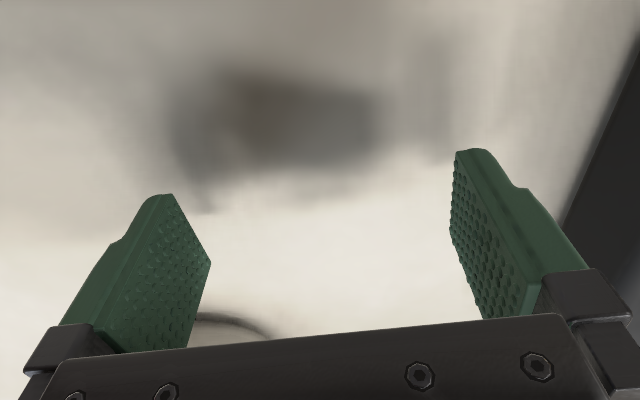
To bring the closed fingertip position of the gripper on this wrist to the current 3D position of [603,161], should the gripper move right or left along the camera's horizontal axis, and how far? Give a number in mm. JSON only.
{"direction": "right", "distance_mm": 117}

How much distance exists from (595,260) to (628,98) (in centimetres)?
7.1

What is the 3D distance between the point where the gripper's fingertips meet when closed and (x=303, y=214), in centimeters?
3.8

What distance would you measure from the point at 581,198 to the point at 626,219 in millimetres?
25

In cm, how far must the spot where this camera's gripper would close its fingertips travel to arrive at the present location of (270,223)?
4.6

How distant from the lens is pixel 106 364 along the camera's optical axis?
0.227 ft

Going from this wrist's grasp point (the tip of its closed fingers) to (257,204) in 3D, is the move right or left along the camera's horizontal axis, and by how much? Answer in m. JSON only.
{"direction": "left", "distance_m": 0.027}

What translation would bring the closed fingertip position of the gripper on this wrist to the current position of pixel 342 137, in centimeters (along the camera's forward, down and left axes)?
(1.2, -3.0, -1.0)

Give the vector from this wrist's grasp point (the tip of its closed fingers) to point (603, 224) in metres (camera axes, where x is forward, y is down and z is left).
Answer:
(0.021, 0.005, -0.121)

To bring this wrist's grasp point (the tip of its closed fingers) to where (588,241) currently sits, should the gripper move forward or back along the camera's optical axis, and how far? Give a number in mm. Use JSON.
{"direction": "forward", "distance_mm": 32}

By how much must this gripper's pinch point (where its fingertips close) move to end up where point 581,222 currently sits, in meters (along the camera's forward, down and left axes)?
(0.035, 0.005, -0.121)

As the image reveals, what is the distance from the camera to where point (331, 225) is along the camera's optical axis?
0.574ft

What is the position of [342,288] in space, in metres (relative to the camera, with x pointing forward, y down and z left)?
(0.210, 0.052, -0.013)

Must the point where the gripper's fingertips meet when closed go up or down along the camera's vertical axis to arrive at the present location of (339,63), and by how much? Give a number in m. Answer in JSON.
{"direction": "up", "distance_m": 0.052}

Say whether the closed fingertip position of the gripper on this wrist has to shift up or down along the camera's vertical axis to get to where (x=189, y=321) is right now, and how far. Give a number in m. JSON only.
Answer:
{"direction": "down", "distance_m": 0.037}

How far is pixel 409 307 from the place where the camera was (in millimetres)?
229

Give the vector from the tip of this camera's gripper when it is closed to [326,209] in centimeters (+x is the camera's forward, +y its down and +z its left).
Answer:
(3.6, -0.1, -0.4)

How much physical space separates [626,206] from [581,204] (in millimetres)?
25

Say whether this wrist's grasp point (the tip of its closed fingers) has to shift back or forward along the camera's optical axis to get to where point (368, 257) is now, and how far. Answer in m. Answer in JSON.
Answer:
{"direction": "forward", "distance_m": 0.062}

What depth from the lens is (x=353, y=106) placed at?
13.5 centimetres
